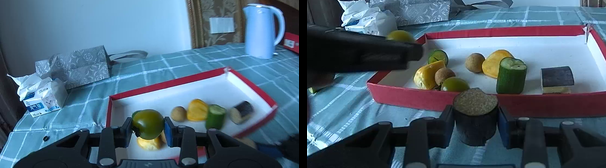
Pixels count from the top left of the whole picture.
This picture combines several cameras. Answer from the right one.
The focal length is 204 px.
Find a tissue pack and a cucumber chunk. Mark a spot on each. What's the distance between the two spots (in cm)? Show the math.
Tissue pack: at (370, 20), depth ≈ 48.6 cm
Cucumber chunk: at (511, 74), depth ≈ 22.9 cm
Difference across the image ≈ 34.5 cm
Depth difference = 48.6 − 22.9 = 25.7 cm
Total distance = √(difference across the image² + depth difference²) = √(34.5² + 25.7²) = 43.0 cm
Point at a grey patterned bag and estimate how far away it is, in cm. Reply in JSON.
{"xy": [417, 4], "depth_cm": 58.3}
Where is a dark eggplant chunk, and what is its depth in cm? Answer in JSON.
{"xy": [476, 118], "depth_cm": 12.1}
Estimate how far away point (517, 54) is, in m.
0.328
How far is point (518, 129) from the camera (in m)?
0.096
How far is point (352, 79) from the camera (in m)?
0.339
